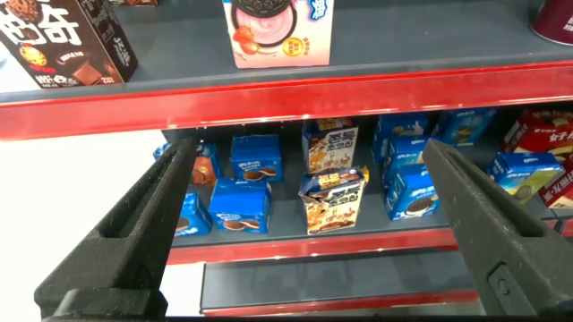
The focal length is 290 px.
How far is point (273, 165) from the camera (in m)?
0.639
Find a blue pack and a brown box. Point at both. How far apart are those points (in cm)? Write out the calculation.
Blue pack: pixel (239, 207), depth ≈ 55.3 cm
Brown box: pixel (63, 36), depth ≈ 24.5 cm
Gap across the image ≈ 21.4 cm
Depth gap = 55.3 - 24.5 = 30.8 cm
Total distance = √(gap across the image² + depth gap²) = √(21.4² + 30.8²) = 37.5 cm
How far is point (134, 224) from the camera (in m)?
0.085
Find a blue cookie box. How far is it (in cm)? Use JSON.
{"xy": [413, 188], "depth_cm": 53.0}
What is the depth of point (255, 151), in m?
0.635
